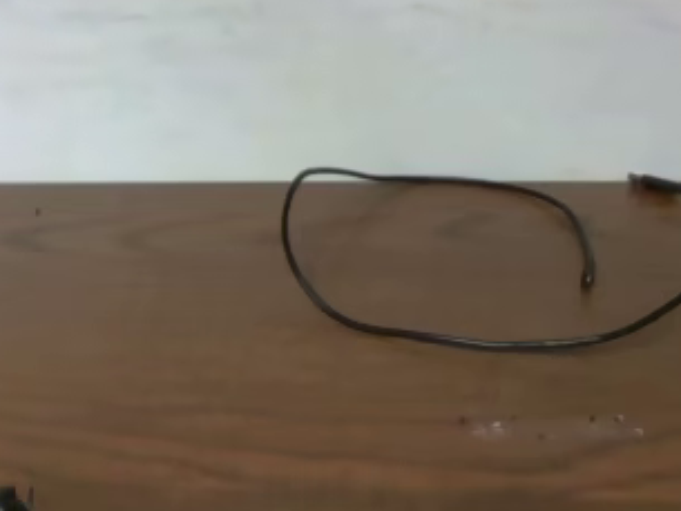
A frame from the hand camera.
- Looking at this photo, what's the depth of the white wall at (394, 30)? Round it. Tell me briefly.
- From where the picture was taken, the white wall at (394, 30) is about 56 cm away.
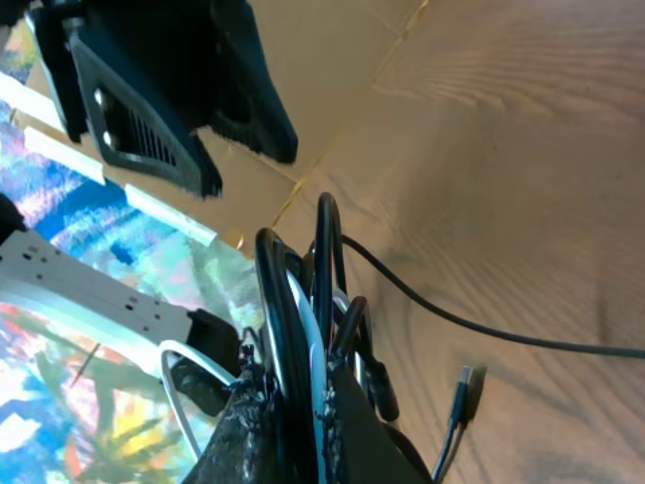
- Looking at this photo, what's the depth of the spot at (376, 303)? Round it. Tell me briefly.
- From where the picture was taken, the spot at (376, 303) is about 49 cm away.
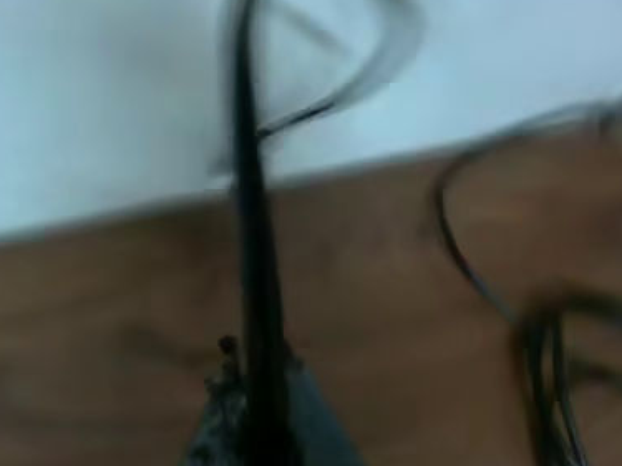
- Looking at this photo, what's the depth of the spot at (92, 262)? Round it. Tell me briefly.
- From where the picture was taken, the spot at (92, 262) is about 29 cm away.
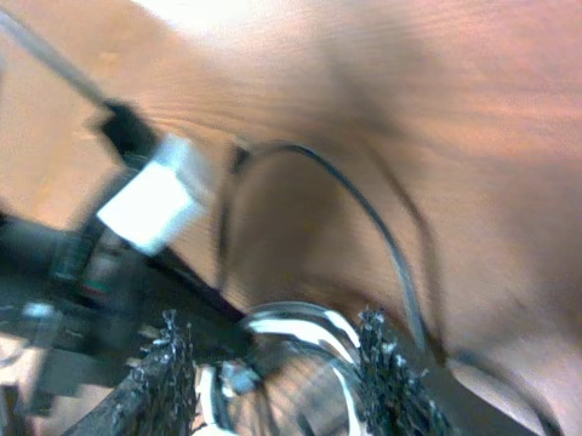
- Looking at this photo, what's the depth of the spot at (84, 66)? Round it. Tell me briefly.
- From where the picture was taken, the spot at (84, 66) is about 81 cm away.
